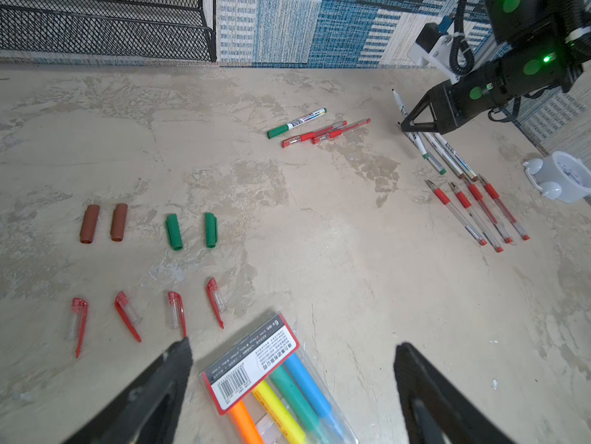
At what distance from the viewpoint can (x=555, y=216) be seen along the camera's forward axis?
1.688ft

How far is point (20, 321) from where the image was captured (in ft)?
0.761

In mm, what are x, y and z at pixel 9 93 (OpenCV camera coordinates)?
(-402, -169, 337)

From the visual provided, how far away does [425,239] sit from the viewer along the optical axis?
40.0 cm

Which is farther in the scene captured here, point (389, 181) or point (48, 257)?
point (389, 181)

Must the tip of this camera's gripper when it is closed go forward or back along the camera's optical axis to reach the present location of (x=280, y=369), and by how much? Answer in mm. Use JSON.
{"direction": "forward", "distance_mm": 160}

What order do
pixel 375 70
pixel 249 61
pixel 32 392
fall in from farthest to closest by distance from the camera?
pixel 375 70 > pixel 249 61 > pixel 32 392

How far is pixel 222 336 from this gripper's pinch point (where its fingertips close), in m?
0.200

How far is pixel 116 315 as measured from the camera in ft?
0.830

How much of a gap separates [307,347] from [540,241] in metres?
0.486

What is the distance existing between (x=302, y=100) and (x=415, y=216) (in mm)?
293

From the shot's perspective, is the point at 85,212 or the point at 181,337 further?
the point at 85,212

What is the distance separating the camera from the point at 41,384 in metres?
0.217

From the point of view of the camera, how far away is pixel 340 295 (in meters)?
0.322

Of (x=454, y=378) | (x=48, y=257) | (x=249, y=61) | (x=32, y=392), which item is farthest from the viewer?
(x=249, y=61)

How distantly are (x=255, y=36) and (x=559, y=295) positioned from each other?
68.8cm

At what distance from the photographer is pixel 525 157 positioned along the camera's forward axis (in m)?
0.595

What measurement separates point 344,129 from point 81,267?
1.431ft

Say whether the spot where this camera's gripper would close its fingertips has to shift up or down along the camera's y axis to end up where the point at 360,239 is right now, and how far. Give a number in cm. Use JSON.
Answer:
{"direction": "up", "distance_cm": 2.5}

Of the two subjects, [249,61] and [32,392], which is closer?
[32,392]

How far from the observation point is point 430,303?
1.148 ft

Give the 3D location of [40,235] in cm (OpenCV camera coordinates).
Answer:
(-27.8, 1.4, 26.8)

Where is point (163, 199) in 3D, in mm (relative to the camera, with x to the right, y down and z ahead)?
(-172, -28, 322)

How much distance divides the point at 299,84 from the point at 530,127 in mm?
656

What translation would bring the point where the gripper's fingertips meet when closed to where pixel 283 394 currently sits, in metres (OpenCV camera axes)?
(-0.010, 0.111, 0.154)

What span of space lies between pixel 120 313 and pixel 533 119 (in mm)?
982

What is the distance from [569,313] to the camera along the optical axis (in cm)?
40.5
